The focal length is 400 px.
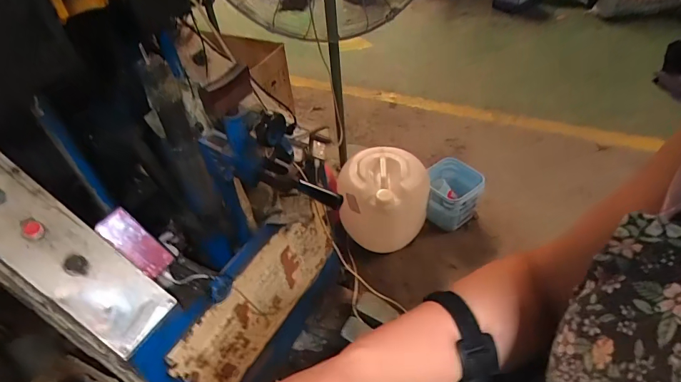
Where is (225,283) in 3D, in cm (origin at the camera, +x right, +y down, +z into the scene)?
(-23.1, 18.6, 80.0)

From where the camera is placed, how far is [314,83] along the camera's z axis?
2.407m

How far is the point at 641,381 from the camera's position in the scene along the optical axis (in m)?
0.201

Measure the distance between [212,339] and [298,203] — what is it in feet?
1.219

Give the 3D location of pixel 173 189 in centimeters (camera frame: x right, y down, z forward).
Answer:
(-39.4, -0.4, 94.2)

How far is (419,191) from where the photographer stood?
151.2 cm

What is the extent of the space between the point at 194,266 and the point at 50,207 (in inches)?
11.27

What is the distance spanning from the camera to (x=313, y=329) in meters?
1.350

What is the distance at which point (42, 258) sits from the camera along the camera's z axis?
68.2 cm

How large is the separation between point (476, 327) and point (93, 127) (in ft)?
3.127

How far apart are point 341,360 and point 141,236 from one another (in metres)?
0.676

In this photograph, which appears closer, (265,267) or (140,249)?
(140,249)

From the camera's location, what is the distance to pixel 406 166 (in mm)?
1529

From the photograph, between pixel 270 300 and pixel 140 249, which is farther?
pixel 270 300

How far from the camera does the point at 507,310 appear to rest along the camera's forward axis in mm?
341

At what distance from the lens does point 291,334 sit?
1.311 meters

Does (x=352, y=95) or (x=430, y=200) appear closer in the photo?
(x=430, y=200)

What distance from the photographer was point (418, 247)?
64.59 inches

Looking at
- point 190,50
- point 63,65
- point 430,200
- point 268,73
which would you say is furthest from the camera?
point 430,200

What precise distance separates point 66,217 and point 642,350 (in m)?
0.830

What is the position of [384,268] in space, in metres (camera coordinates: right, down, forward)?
(0.180, 0.317, 1.631)

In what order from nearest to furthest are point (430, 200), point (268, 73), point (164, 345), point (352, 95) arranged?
1. point (164, 345)
2. point (268, 73)
3. point (430, 200)
4. point (352, 95)

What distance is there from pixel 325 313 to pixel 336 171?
748 mm
